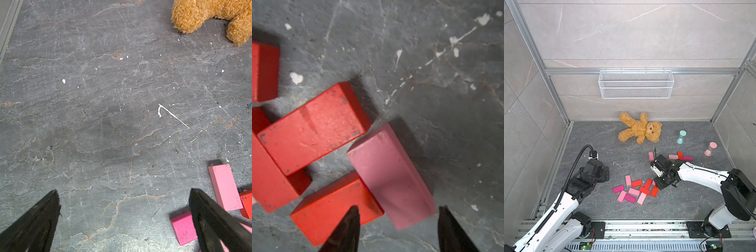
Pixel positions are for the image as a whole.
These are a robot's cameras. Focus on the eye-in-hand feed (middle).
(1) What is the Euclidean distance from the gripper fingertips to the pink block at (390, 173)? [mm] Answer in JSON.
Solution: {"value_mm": 22}
